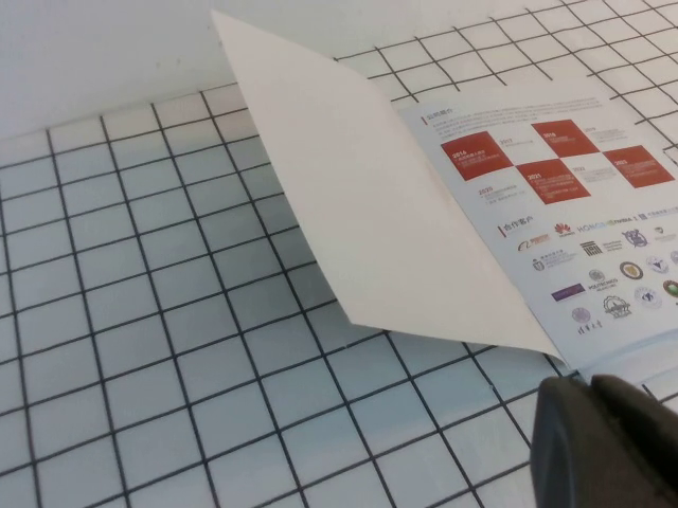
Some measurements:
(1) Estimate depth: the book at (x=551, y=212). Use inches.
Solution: 20.7 inches
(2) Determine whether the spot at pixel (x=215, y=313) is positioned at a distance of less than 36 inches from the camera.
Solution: yep
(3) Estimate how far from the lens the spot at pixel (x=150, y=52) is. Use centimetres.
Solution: 58.6 centimetres
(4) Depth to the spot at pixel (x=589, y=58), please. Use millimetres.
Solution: 659 millimetres
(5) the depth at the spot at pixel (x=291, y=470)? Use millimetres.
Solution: 405 millimetres
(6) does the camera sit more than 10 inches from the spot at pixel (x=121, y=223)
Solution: yep
